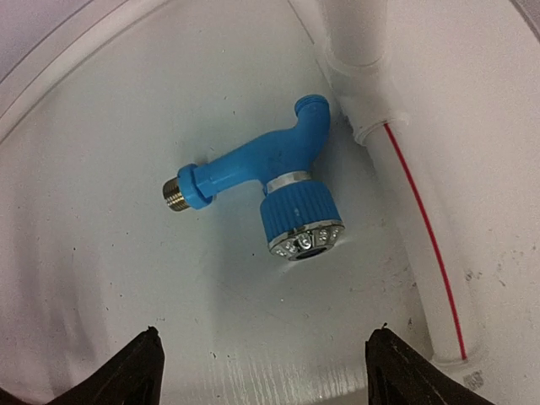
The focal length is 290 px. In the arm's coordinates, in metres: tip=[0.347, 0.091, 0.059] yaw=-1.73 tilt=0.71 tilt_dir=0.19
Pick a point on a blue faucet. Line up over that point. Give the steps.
Blue faucet: pixel (302, 224)
Going straight down, the gripper lands at: (301, 315)
Offset right in the picture ≈ 0.006 m
Offset up in the picture ≈ 0.049 m
Picture right, in the arm's axes = (cos(yaw), sin(yaw)) = (cos(-1.73), sin(-1.73)) = (-0.159, -0.987)
Picture up, in the arm's axes = (-sin(yaw), cos(yaw)) = (0.987, -0.159)
Move = offset right × picture right + offset up × picture up = 0.006 × (-0.159, -0.987) + 0.049 × (0.987, -0.159) = (0.047, -0.014) m
Target = tip + move = (0.347, 0.091) + (0.047, -0.014) = (0.394, 0.077) m
Length of the move = √(0.047² + (-0.014)²) = 0.049 m
Lined up already (within 0.02 m)? 0.049 ≥ 0.02, so no
